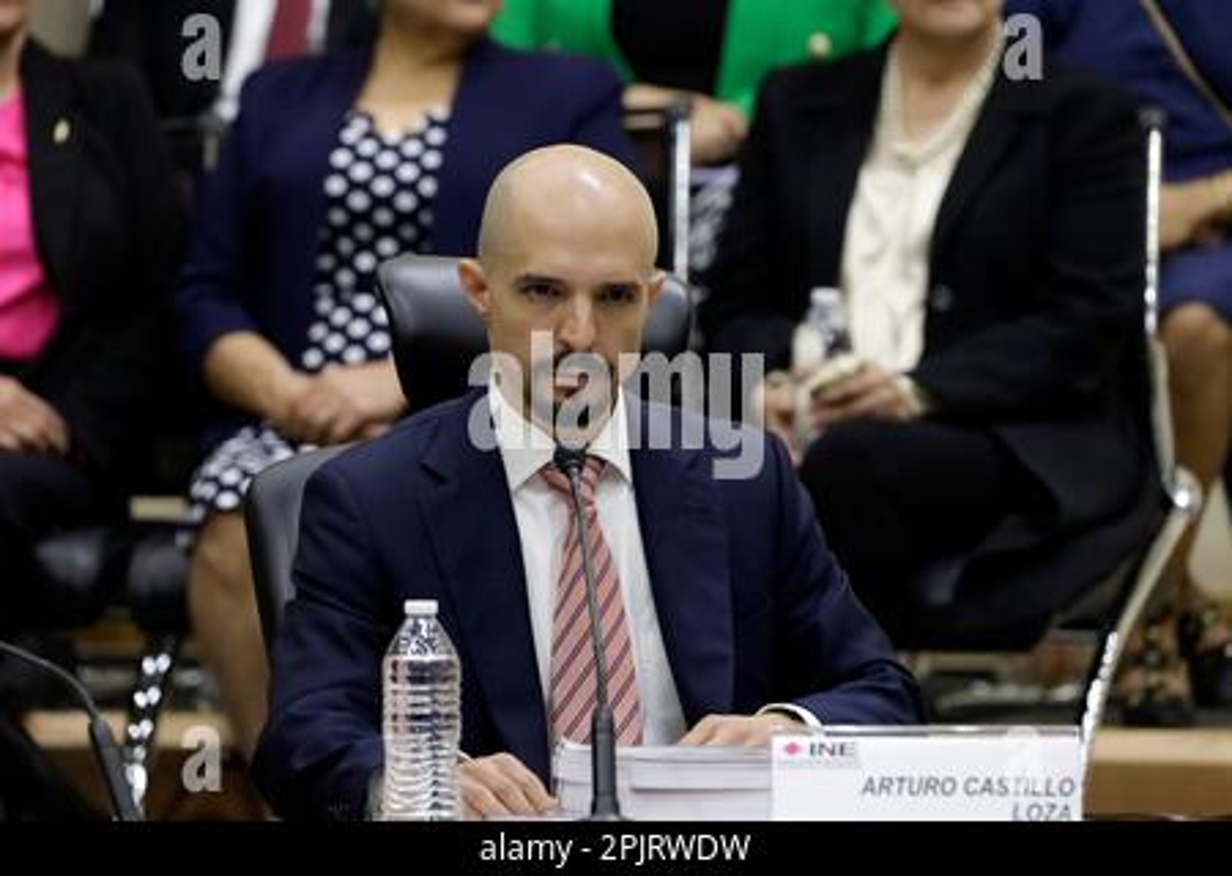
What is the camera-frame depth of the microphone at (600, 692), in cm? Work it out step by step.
Edges: (570, 447), (608, 818)
Physical span across the view ≈ 27.9 cm
Span in the image = √((608 - 570)² + (818 - 447)²) = 373 px
Focal length ≈ 6020 px
Distance = focal length · physical span / span in the image = 6020 · 27.9 / 373 = 450.3 cm
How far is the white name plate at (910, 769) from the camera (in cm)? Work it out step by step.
Edges: (771, 775), (1086, 775)
Physical span across the view ≈ 23.1 cm
Span in the image = 1086 - 771 = 315 px
Distance = focal length · physical span / span in the image = 6020 · 23.1 / 315 = 441.5 cm
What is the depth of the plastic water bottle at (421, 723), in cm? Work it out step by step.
Edges: (423, 599), (419, 819)
Physical span across the view ≈ 18.0 cm
Span in the image = √((423 - 419)² + (819 - 599)²) = 220 px
Distance = focal length · physical span / span in the image = 6020 · 18.0 / 220 = 492.5 cm
